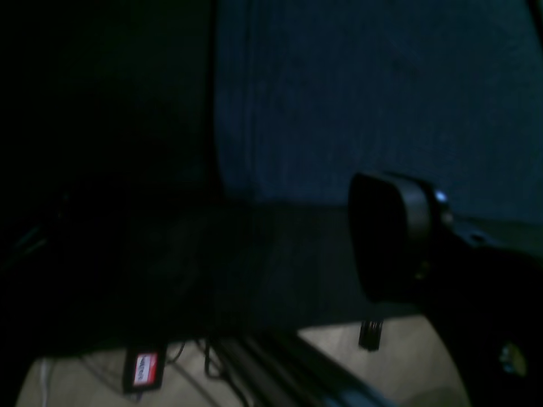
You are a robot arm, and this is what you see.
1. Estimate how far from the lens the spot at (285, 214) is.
14.2 centimetres.
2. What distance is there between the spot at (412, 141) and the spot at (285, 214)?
9.5 centimetres.
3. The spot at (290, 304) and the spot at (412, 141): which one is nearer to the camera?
The spot at (290, 304).
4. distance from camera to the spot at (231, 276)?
13.1 centimetres.
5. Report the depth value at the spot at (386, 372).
161.5 centimetres.
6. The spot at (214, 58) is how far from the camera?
11.7 centimetres.
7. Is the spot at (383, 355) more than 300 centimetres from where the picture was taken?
Nope.
